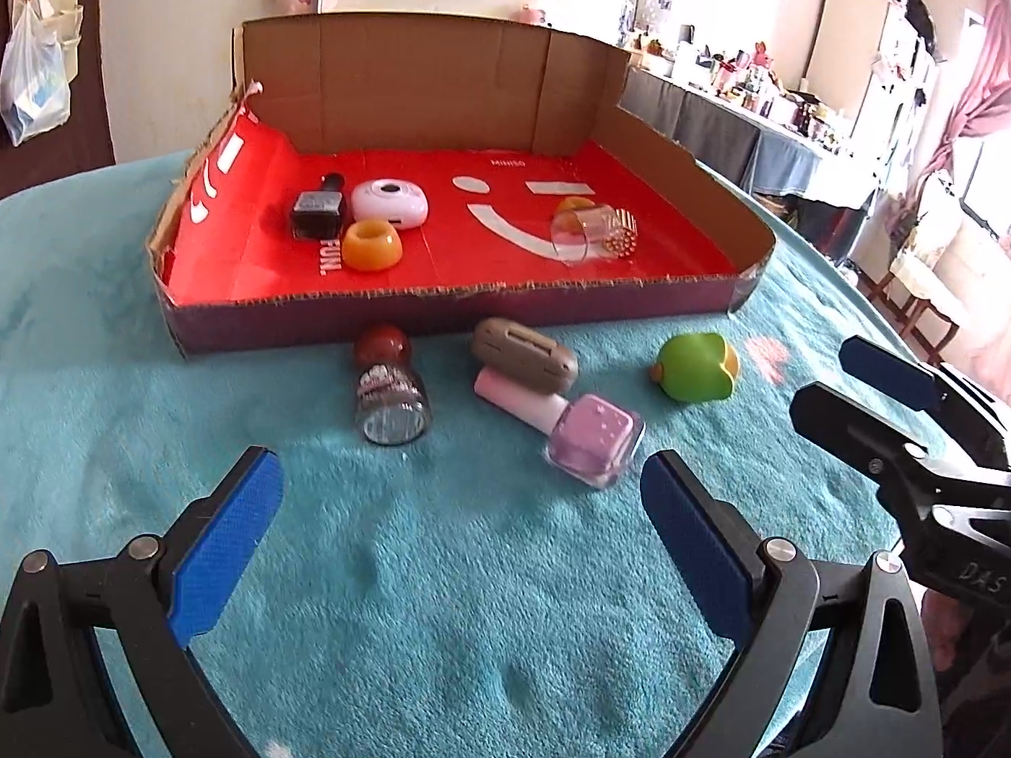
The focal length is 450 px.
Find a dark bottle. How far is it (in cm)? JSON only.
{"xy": [392, 412], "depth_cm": 16.7}
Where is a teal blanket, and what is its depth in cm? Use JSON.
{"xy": [445, 620], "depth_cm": 12.9}
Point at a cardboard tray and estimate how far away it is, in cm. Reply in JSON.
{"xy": [360, 92], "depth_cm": 35.9}
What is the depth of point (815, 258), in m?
0.390
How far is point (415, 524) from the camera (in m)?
0.155
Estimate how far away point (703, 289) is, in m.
0.243
